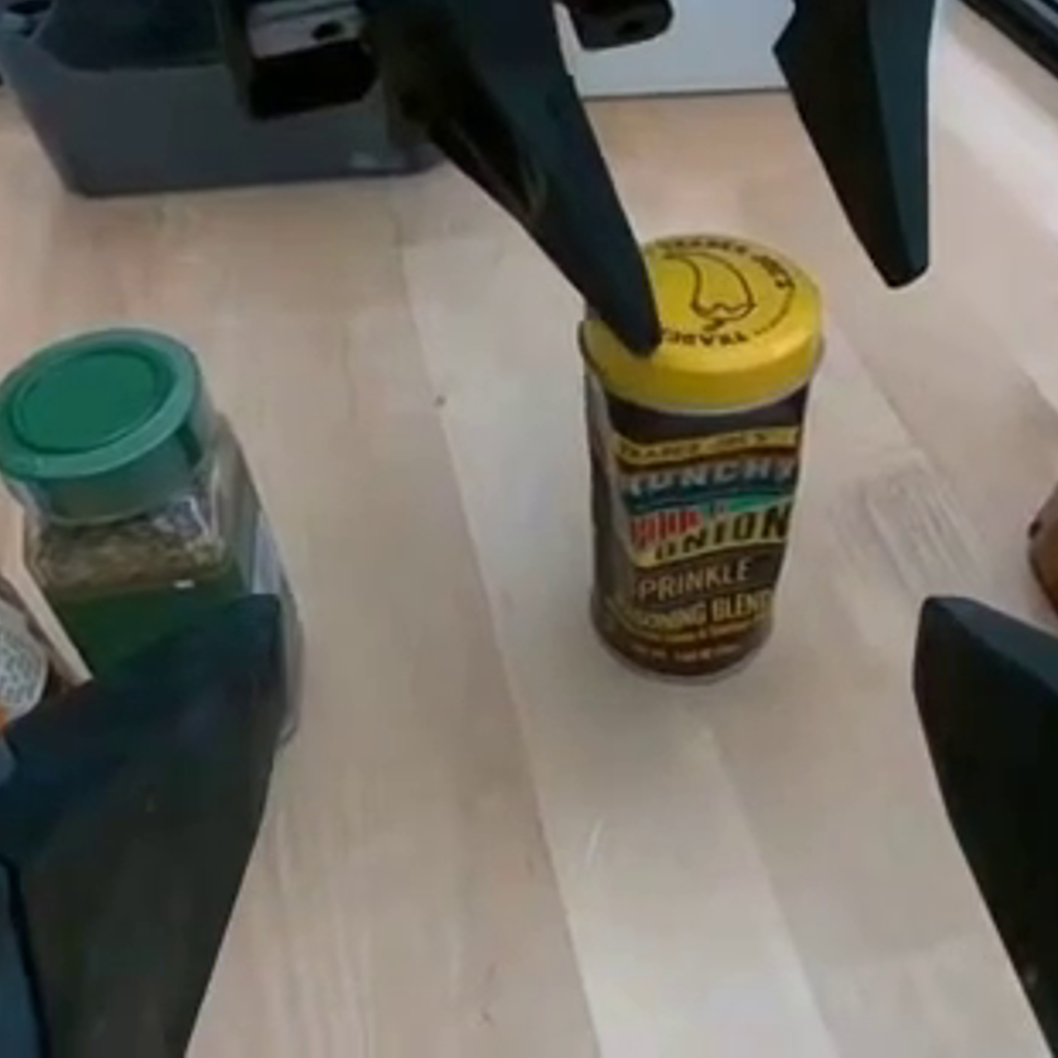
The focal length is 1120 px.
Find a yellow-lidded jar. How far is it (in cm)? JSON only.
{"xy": [697, 479], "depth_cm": 23.5}
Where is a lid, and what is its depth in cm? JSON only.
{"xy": [701, 288], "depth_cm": 23.1}
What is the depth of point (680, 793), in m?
0.268
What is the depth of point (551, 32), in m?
0.205
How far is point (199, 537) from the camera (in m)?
0.231
